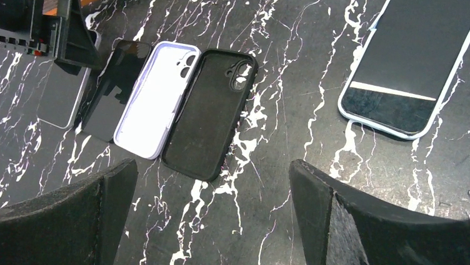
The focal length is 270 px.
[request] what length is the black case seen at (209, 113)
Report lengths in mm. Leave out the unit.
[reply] 153
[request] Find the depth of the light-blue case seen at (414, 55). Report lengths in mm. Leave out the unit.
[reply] 238
